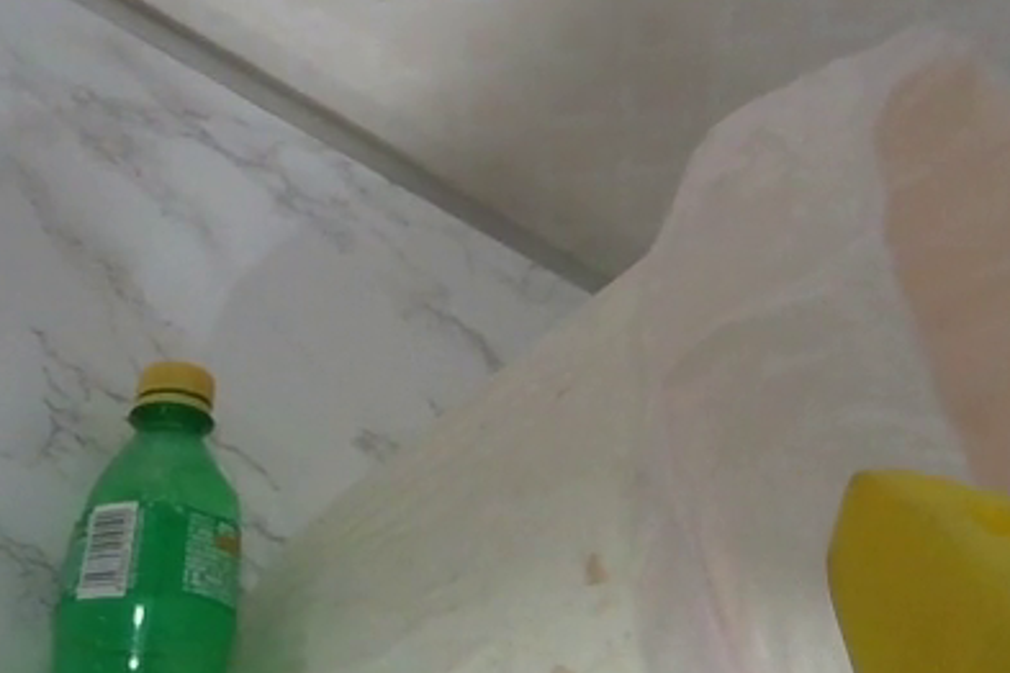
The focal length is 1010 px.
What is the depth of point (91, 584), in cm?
32.1
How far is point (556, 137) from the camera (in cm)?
59.5
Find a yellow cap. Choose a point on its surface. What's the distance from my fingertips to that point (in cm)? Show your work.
Where the fingertips would meet: at (397, 517), depth ≈ 9.5 cm
Yellow cap: at (176, 384), depth ≈ 38.0 cm
Forward = object depth - fingertip depth = 38.0 - 9.5 = 28.5 cm
Right of the fingertips ≈ -8.1 cm
Down from the fingertips ≈ 3.8 cm
Straight-line distance = sqrt(forward^2 + right^2 + down^2) = sqrt(28.5^2 + (-8.1)^2 + 3.8^2) = 29.9 cm
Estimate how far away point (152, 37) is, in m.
0.53
